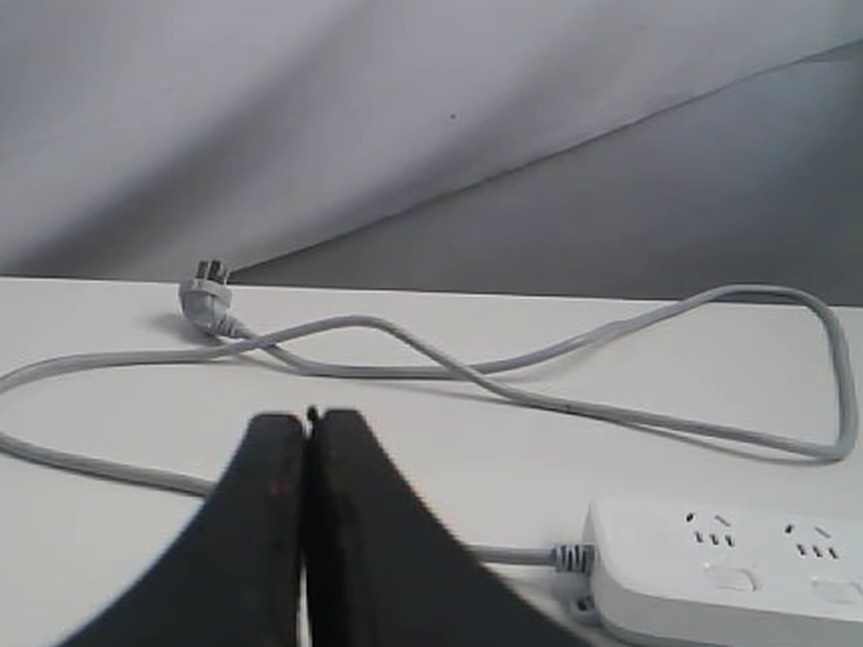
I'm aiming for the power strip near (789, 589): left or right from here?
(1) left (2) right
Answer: 2
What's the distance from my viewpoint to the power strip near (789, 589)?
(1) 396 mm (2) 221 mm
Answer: 1
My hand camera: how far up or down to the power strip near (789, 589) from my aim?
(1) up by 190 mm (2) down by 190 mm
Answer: 2
